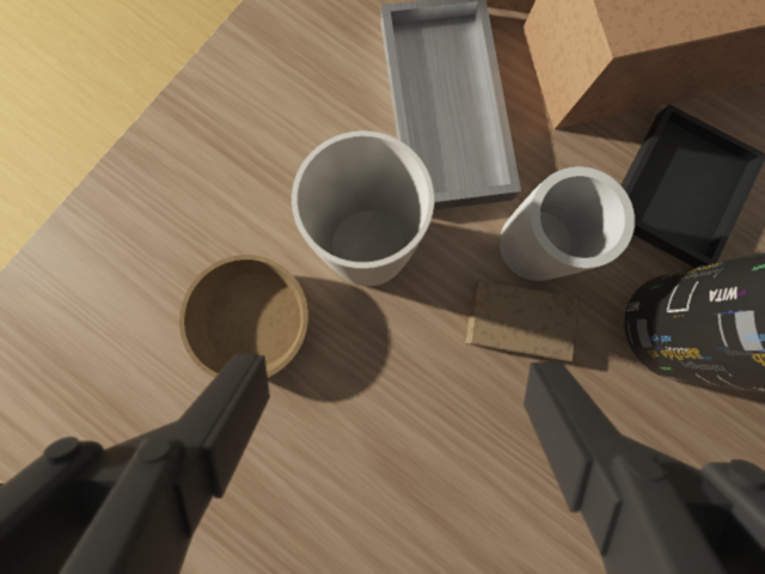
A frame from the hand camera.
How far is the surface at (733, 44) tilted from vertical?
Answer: 0°.
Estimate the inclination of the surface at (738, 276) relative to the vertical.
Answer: 0°.
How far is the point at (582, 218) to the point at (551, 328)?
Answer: 67 millimetres.
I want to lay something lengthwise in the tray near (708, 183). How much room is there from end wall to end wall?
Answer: 77 millimetres.
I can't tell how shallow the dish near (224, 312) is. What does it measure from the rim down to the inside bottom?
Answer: 19 millimetres.
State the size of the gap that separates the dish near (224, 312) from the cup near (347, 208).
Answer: 21 millimetres.
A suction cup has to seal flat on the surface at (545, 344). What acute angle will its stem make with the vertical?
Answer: 0°.
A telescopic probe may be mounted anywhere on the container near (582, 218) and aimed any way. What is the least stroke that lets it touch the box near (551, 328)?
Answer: 7 millimetres.
